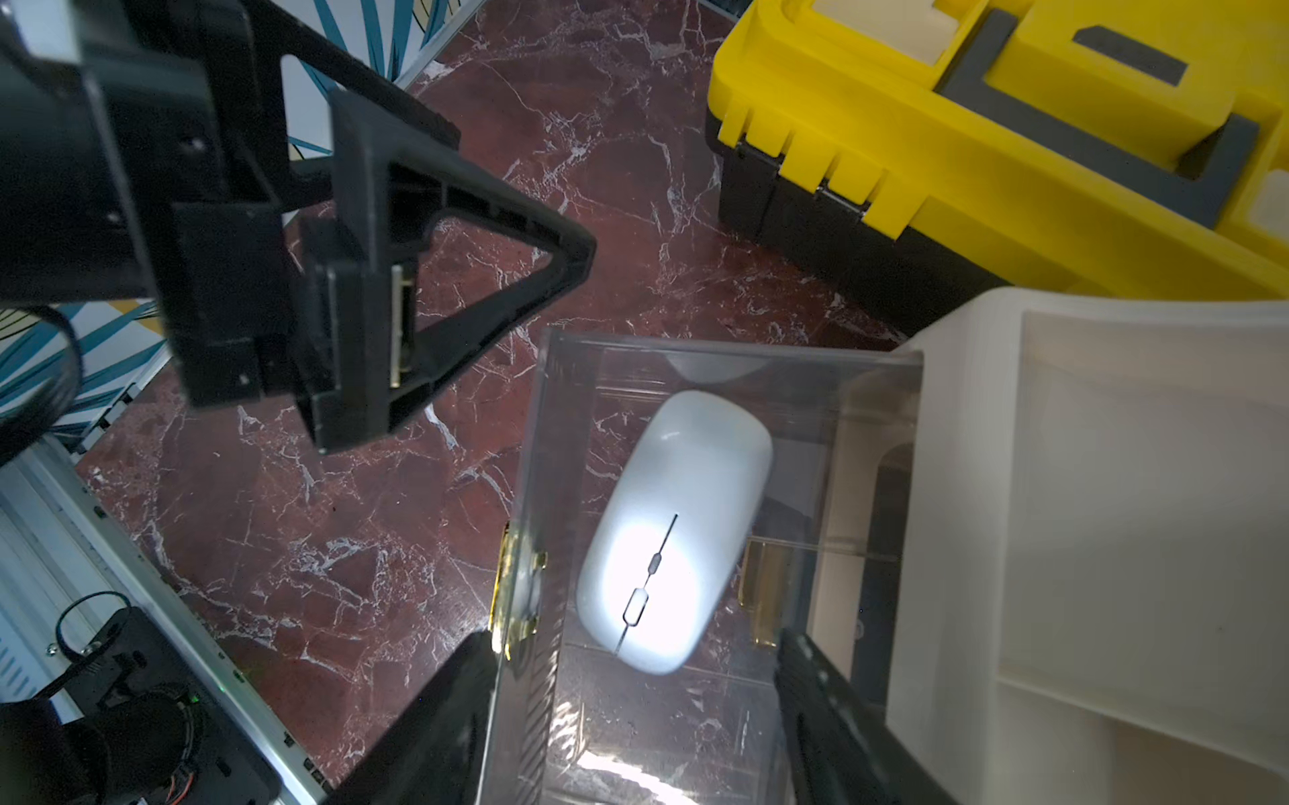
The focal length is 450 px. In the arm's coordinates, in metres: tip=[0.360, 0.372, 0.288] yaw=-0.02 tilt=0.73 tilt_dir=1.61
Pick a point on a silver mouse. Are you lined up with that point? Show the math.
Silver mouse: at (678, 530)
Going straight down, the gripper lands at: (646, 595)
Offset right in the image ≈ 0.013 m
Offset up in the image ≈ 0.023 m
Image right, in the arm's axes = (cos(yaw), sin(yaw)) = (cos(-0.02), sin(-0.02)) = (1.000, -0.020)
Image up, in the arm's axes = (-sin(yaw), cos(yaw)) = (0.020, 1.000)
Move = offset right × image right + offset up × image up = 0.013 × (1.000, -0.020) + 0.023 × (0.020, 1.000) = (0.013, 0.023) m
Goal = tip + move = (0.360, 0.372) + (0.013, 0.023) = (0.373, 0.395) m
Distance to move = √(0.013² + 0.023²) = 0.026 m
Lined up (within 0.02 m)? 0.026 ≥ 0.02, so no
